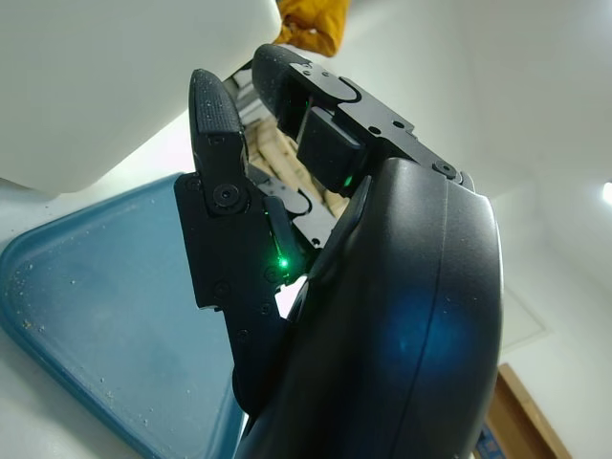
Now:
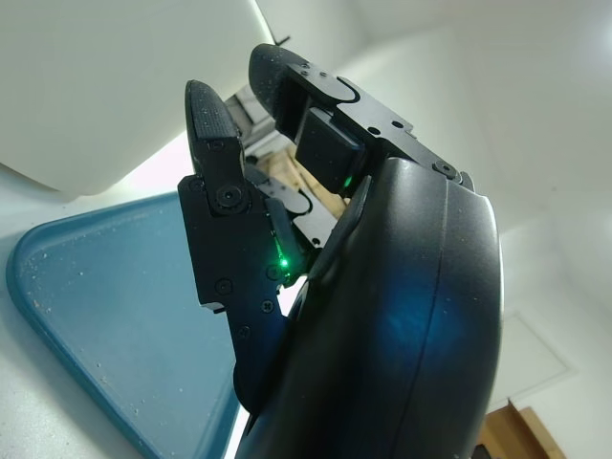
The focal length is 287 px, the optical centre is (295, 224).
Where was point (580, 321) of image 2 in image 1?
[559, 285]
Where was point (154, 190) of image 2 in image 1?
[145, 178]
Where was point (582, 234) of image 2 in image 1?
[567, 202]
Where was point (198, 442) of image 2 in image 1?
[209, 441]
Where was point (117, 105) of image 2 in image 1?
[98, 92]
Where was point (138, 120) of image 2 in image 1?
[123, 108]
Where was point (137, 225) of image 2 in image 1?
[128, 219]
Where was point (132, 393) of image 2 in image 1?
[139, 403]
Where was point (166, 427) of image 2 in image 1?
[177, 433]
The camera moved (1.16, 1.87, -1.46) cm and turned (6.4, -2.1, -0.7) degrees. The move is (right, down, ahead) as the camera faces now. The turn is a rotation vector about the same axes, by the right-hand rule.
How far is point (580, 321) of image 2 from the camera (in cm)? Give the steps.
Match in image 1: (559, 285)
Lens distortion: too large to triangulate
Depth by eye ≈ 253.1 cm
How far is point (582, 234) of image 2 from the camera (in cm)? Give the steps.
Match in image 1: (567, 202)
Lens distortion: too large to triangulate
Depth by eye ≈ 235.1 cm
